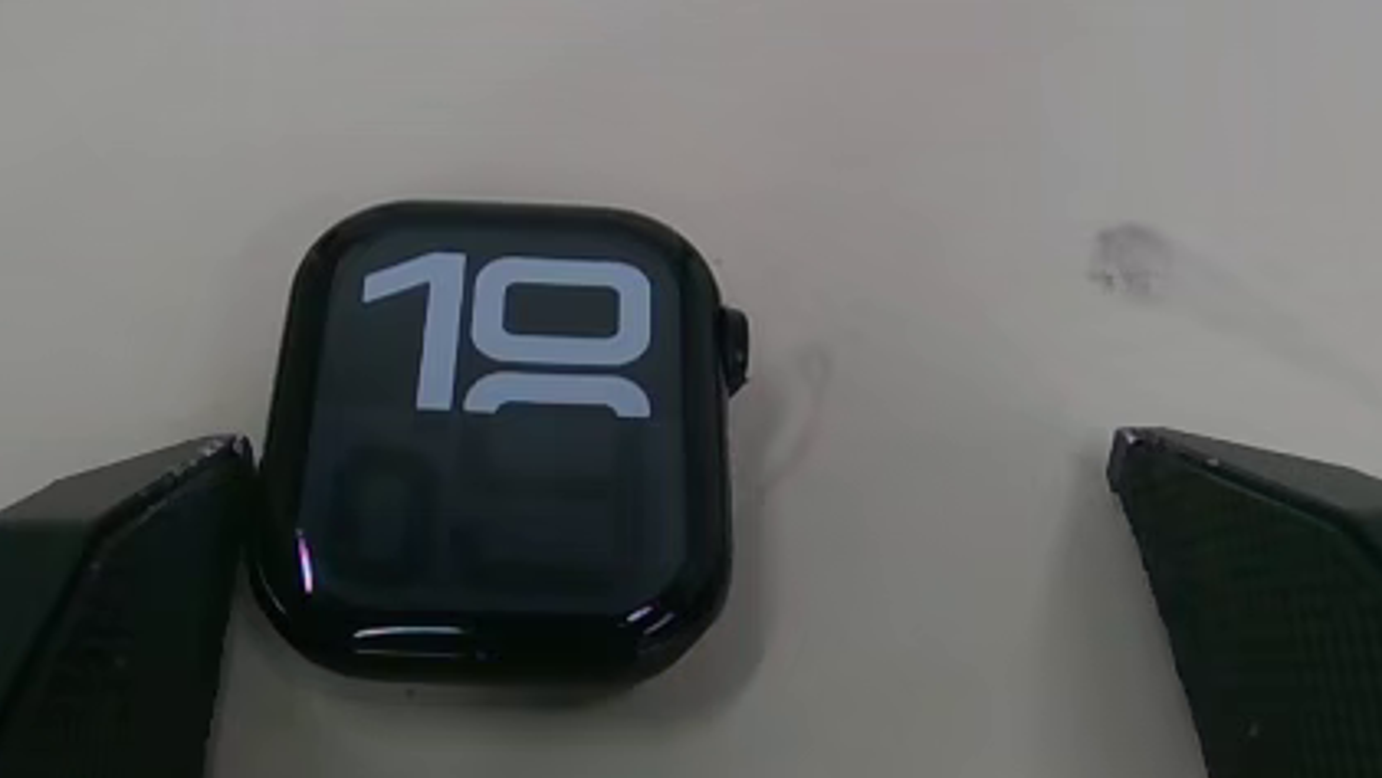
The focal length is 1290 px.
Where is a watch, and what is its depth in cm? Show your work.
Pixel: (494, 503)
Endpoints: (270, 425), (725, 461)
Apparent span = sqrt((725 - 270)^2 + (461 - 425)^2) = 456 px
True span ≈ 3.2 cm
Distance = focal length * true span / apparent span = 1290 * 3.2 / 456 = 9.1 cm
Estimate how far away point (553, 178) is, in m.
0.112
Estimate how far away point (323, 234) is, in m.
0.103
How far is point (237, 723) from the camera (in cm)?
8.9
